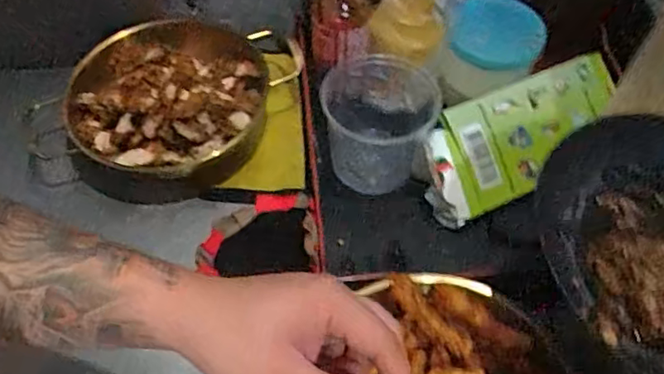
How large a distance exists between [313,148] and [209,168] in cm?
11.7

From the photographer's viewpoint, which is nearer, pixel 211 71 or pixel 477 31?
pixel 477 31

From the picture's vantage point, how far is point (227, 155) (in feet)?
2.062

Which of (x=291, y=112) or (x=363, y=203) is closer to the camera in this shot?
(x=363, y=203)

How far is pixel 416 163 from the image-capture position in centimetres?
61.7

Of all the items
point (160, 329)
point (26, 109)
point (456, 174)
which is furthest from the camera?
point (26, 109)

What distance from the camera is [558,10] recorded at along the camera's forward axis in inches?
27.57

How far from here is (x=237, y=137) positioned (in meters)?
0.633

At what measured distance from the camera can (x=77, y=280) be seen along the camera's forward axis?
1.064 feet

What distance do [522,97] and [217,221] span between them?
351 mm

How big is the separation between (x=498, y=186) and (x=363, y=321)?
12.93 inches

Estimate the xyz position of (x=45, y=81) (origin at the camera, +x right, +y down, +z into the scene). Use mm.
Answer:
(-327, -121, 681)

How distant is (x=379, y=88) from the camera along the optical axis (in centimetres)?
65.2

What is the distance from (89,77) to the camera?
68.7 cm

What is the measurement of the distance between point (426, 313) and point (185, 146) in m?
0.306

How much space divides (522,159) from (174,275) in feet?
1.312

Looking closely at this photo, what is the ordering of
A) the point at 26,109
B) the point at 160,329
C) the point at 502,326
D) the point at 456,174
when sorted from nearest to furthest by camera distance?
1. the point at 160,329
2. the point at 502,326
3. the point at 456,174
4. the point at 26,109

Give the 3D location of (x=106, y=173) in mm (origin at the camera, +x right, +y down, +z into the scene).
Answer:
(-241, -15, 636)

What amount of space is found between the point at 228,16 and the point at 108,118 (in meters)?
0.194

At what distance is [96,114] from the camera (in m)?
0.664

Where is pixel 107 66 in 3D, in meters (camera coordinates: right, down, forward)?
(-0.259, -0.139, 0.687)

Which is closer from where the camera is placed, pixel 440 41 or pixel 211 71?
pixel 440 41

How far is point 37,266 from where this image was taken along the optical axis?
32.6 centimetres
